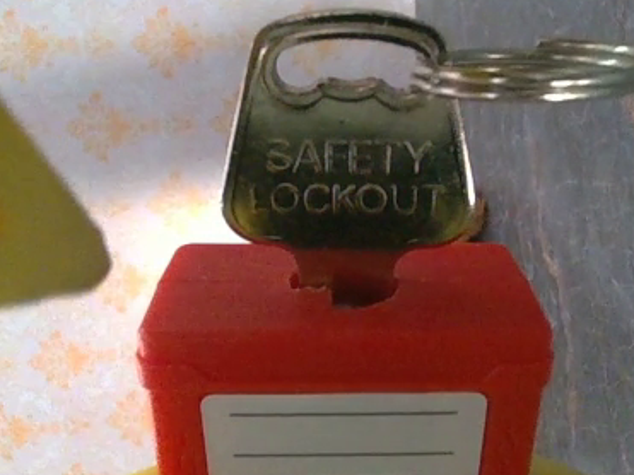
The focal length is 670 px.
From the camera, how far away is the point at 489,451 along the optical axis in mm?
64

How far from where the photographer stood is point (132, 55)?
58.4 cm

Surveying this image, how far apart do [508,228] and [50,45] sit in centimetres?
40.7

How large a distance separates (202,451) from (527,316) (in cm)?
3.4

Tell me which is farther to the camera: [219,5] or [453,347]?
[219,5]

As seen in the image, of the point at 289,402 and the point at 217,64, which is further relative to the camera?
the point at 217,64

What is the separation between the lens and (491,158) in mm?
451

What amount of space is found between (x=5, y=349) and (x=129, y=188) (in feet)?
0.63

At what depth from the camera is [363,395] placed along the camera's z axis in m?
0.06

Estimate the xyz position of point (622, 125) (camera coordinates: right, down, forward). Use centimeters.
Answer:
(13.8, -5.1, 29.9)

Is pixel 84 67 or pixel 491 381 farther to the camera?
pixel 84 67

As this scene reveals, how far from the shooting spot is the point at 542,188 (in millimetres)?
379

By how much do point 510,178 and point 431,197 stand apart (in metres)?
0.38

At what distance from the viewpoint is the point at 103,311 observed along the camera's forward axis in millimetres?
637

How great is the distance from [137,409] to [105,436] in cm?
4.3

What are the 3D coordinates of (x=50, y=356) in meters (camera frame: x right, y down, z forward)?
(-0.251, 0.112, 0.640)

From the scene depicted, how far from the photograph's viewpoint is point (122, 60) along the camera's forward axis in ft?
1.92

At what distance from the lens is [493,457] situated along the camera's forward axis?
64mm

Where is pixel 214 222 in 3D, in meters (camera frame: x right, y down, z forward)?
(-0.095, -0.013, 0.631)

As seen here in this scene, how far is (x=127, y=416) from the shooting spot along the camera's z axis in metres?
0.67

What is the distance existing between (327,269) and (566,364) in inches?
13.22
